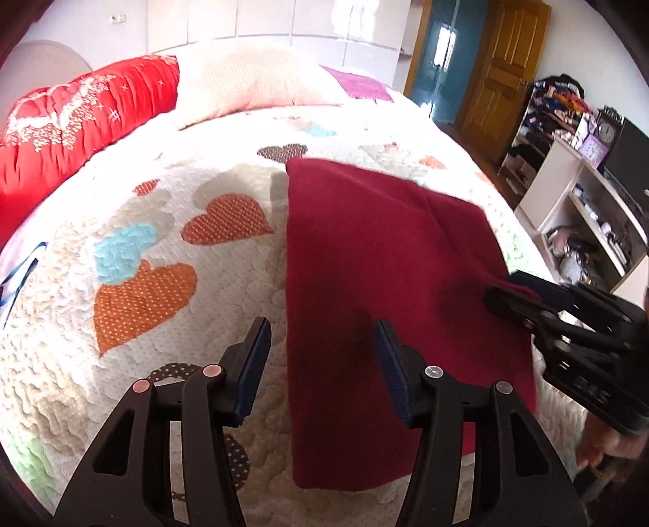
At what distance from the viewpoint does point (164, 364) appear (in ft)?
0.473

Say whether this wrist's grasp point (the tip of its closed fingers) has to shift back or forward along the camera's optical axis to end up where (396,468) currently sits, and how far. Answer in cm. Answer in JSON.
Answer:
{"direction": "back", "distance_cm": 4.1}

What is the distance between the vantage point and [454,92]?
2226mm

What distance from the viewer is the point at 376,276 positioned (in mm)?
151

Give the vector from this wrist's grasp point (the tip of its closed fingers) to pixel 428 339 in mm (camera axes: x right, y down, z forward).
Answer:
(62, 8, 2)

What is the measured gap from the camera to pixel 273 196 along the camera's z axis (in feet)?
0.912

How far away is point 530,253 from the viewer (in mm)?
272

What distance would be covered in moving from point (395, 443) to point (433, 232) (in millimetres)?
147

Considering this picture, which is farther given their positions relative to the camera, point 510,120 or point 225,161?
point 510,120

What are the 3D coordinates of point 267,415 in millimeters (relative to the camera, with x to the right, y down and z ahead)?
(-35, 97, 138)

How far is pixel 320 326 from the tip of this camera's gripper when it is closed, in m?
0.004

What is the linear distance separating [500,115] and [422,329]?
2744 millimetres

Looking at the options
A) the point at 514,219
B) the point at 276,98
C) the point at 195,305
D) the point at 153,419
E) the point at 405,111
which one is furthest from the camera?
the point at 405,111

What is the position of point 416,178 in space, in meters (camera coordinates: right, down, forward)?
(0.145, -0.133, 0.345)

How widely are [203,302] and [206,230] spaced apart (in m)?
0.085

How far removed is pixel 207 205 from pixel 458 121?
3259mm

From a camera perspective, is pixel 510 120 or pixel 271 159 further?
pixel 510 120

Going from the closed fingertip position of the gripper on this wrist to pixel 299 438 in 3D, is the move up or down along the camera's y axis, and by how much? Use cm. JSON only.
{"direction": "down", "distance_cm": 5.3}

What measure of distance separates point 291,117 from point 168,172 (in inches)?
10.72

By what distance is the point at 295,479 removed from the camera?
0.095 metres

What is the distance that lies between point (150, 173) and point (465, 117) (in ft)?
10.388

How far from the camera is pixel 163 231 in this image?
0.228m

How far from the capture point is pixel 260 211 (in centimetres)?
25.9

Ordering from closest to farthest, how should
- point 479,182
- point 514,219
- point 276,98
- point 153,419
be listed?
point 153,419, point 514,219, point 479,182, point 276,98

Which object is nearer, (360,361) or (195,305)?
(360,361)

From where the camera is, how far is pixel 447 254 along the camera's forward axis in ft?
0.546

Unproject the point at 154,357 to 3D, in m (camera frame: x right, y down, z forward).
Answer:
(-0.123, 0.067, 0.146)
